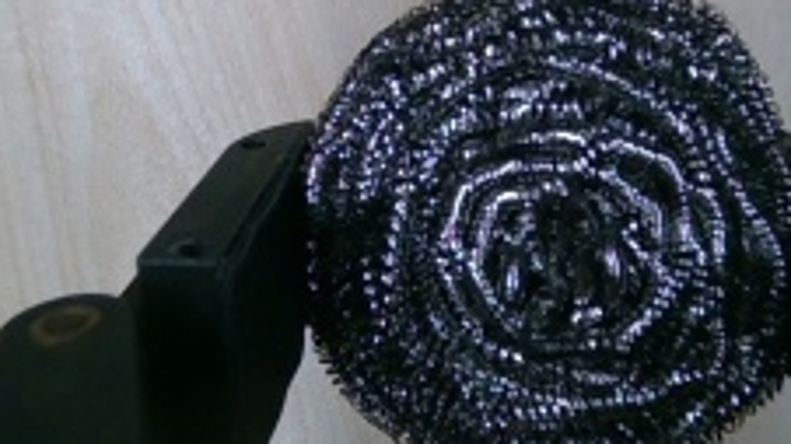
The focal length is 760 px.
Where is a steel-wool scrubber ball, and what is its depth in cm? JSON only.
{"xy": [551, 180], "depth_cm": 6.6}
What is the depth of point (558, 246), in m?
0.07
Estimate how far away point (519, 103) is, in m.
0.07
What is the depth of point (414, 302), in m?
0.07
